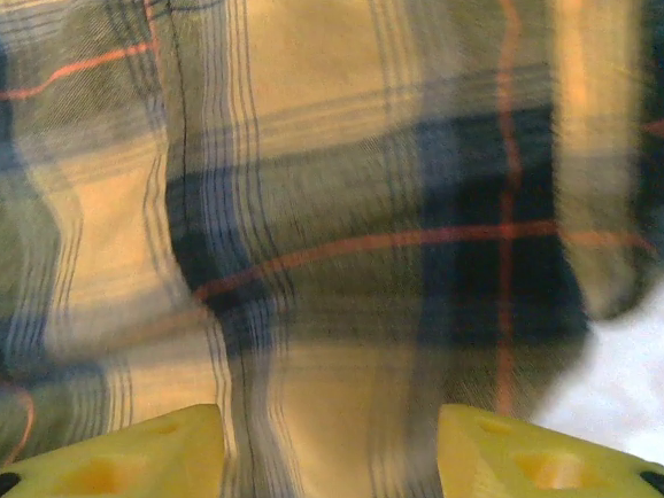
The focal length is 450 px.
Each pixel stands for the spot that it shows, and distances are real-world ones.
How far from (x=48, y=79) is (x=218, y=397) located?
0.418 feet

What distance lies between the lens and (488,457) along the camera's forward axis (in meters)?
0.068

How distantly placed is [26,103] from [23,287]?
0.224 ft

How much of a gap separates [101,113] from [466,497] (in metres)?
0.155

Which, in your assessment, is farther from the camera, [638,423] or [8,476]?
[638,423]

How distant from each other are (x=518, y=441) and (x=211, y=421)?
5.4cm

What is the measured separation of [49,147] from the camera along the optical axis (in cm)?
15.6

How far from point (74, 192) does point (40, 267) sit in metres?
0.034

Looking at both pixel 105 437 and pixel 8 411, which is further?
pixel 8 411

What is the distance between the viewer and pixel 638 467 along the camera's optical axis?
0.065 meters

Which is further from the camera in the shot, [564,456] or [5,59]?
[5,59]

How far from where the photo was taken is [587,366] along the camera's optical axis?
0.174m

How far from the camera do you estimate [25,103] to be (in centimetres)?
15.2

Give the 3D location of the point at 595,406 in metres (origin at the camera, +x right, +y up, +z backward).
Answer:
(0.105, -0.063, -0.178)

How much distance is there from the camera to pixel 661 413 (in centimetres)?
17.9

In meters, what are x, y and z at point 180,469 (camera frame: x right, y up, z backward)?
(-0.023, -0.034, -0.068)

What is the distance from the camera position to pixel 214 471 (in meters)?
0.086

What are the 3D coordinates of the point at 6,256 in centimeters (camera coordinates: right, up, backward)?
(-12.3, -0.3, -16.7)

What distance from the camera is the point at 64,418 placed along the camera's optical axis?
0.184 meters

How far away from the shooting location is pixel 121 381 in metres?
0.179

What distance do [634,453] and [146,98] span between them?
0.762ft
